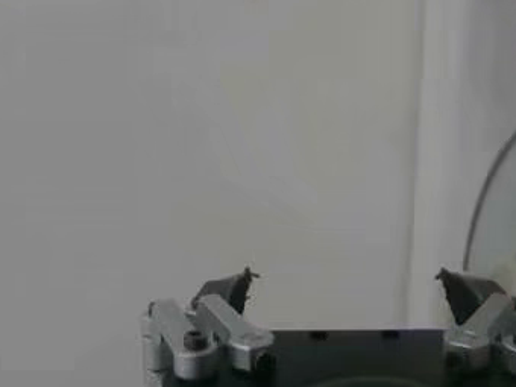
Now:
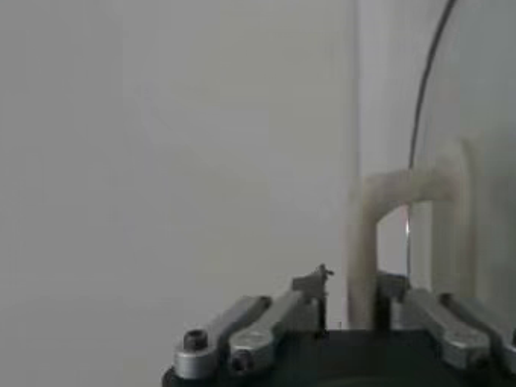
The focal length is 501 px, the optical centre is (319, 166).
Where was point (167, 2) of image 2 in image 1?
[262, 92]
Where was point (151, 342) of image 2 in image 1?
hidden
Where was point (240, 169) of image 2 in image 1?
[308, 234]
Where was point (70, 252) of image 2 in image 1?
[159, 294]
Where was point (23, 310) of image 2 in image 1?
[114, 341]
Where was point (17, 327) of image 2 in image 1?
[107, 355]
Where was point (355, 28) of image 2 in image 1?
[417, 125]
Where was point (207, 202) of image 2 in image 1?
[277, 261]
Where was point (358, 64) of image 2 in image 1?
[417, 156]
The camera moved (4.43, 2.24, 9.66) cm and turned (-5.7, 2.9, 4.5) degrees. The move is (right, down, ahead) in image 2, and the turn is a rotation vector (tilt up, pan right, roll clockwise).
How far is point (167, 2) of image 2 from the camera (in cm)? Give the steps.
Match in image 1: (262, 92)
Lens distortion: small
Without the rotation = (262, 92) rotated by (5.7, -2.9, -4.5) degrees = (227, 45)
Shift in x = 227 - 167 = 60 px
Pixels from centre = 227 - 319 = -92 px
Depth = (focal length * move right - pixels from centre * move ahead) / shift = (501 * 4.43 - (-92) * 9.66) / 60 = (2219.43 - (-888.72)) / 60 = 3108.15 / 60 = 51.8 cm
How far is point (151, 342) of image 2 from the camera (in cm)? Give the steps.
Match in image 1: hidden, so can't triangulate
Depth by eye ≈ 55.2 cm
